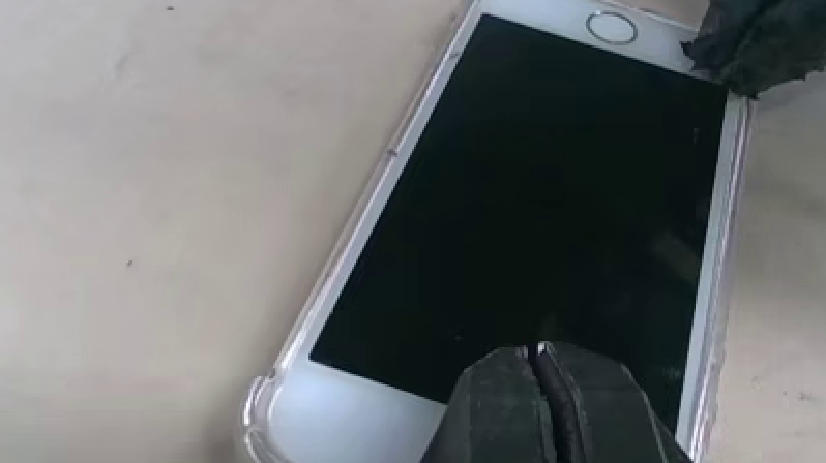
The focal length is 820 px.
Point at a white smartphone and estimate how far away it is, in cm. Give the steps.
Pixel: (549, 199)
Endpoints: (367, 193), (713, 384)
Size in pixels = √((713 - 367)² + (384 - 193)²) = 395 px
Actual size ≈ 6.2 cm
Depth = focal length × actual size / size in pixels = 820 × 6.2 / 395 = 12.9 cm
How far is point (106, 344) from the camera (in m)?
0.112
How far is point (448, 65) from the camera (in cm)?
15.2
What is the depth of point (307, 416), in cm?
10.9
